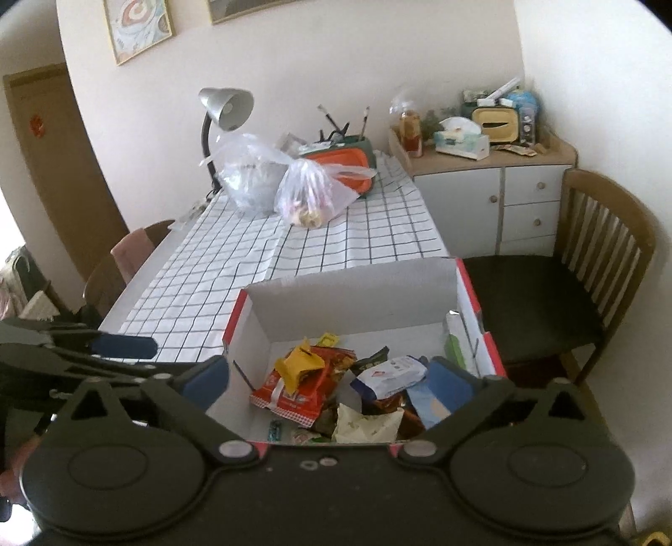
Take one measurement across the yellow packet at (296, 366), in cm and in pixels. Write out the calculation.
Real size ≈ 4.4 cm
Endpoints: (282, 378), (313, 354)
Size in the image = √((313 − 282)² + (378 − 354)²) = 39 px
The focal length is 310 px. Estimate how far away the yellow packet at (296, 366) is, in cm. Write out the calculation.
Depth = focal length × real size / size in the image = 310 × 4.4 / 39 = 35.0 cm
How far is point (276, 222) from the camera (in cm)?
77.8
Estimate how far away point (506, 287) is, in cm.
85.0
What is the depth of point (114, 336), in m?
0.195
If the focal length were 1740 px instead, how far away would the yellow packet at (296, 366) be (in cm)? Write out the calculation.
Depth = focal length × real size / size in the image = 1740 × 4.4 / 39 = 196.3 cm
